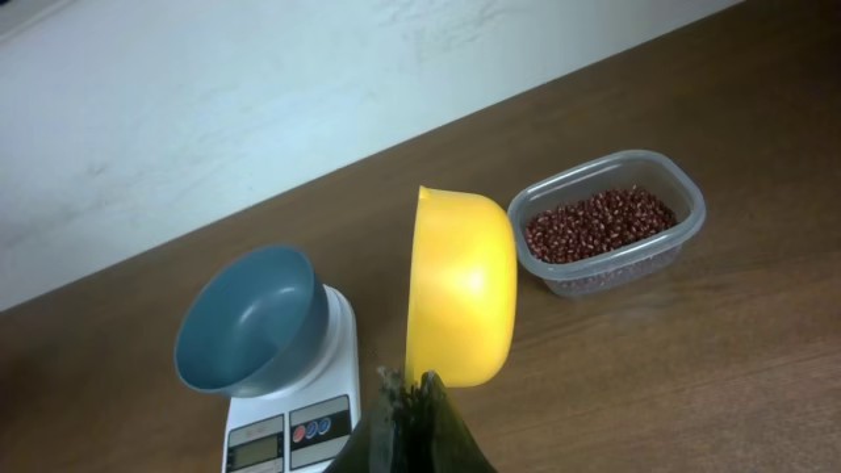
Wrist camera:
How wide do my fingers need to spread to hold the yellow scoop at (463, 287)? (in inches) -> 1.1 inches.
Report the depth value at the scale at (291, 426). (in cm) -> 42.4 centimetres.
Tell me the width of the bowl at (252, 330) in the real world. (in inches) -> 6.6 inches.
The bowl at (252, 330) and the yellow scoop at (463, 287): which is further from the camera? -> The bowl.
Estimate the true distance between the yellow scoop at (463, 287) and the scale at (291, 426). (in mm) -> 387 millimetres.
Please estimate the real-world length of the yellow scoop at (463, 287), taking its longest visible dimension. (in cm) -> 5.5 centimetres.
